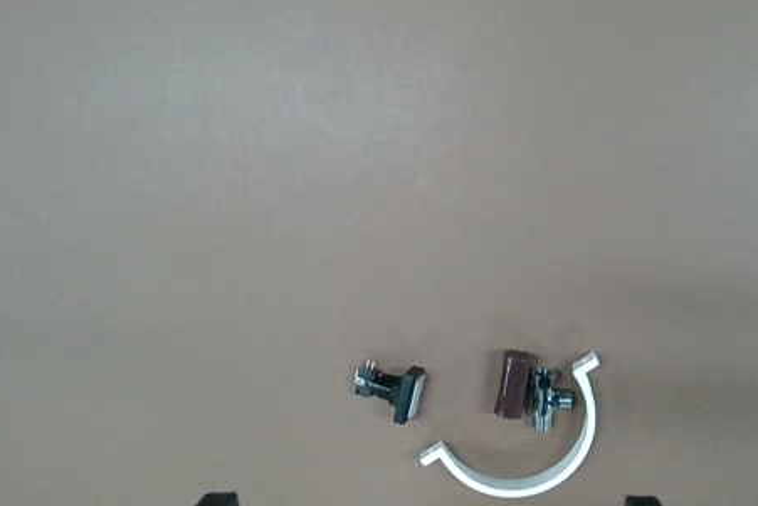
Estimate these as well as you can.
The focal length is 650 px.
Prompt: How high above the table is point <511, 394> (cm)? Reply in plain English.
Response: It's 3.0 centimeters up.

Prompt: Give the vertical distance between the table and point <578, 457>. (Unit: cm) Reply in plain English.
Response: Its height is 2.6 centimeters.

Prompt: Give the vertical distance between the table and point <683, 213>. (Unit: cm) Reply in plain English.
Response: It's 0.0 centimeters up.

